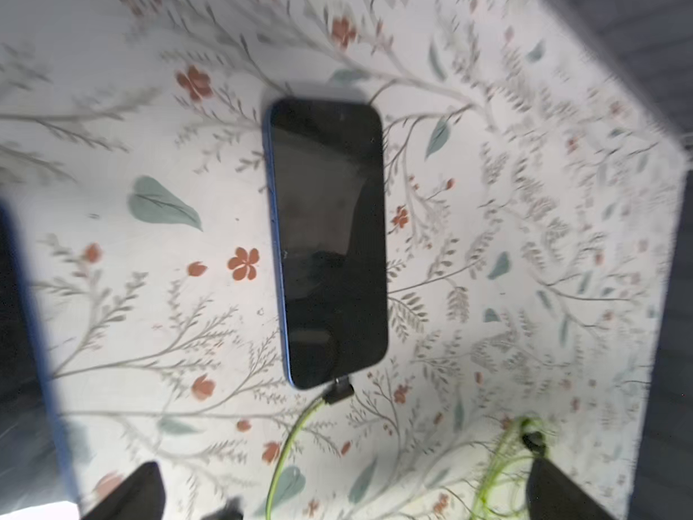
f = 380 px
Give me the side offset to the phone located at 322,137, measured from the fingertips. 1.0 cm to the left
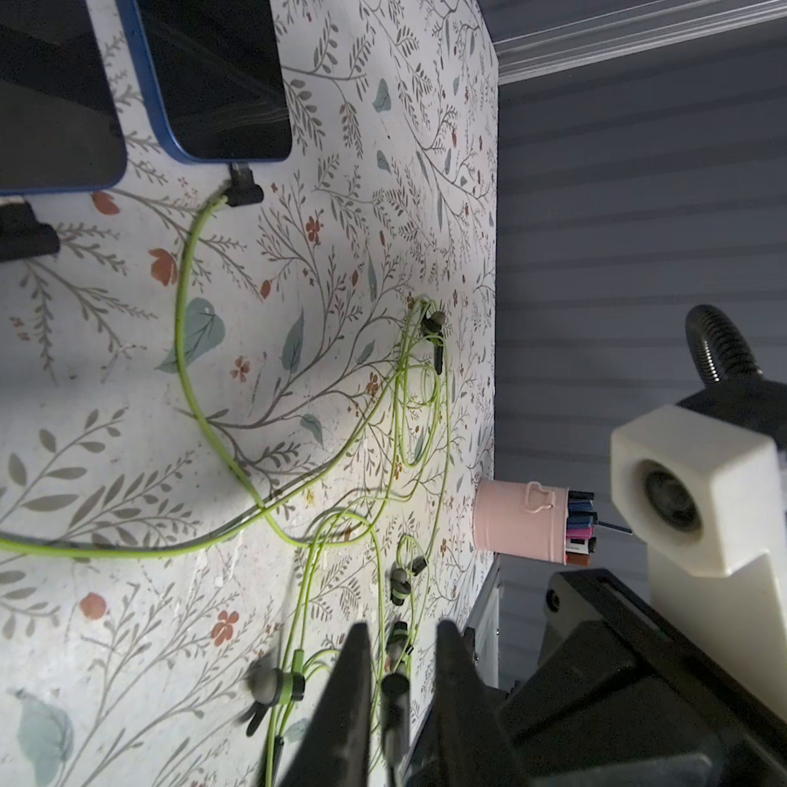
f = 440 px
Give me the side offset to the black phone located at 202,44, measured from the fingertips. 6.9 cm to the left
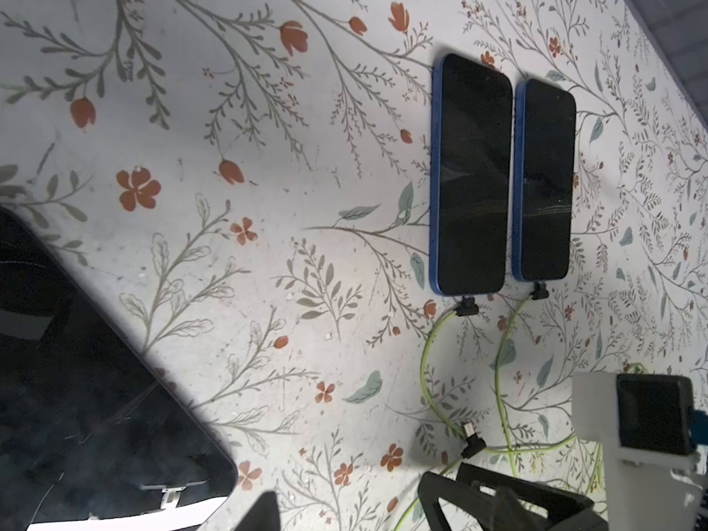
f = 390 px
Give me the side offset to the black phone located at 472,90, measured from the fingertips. 6.0 cm to the right
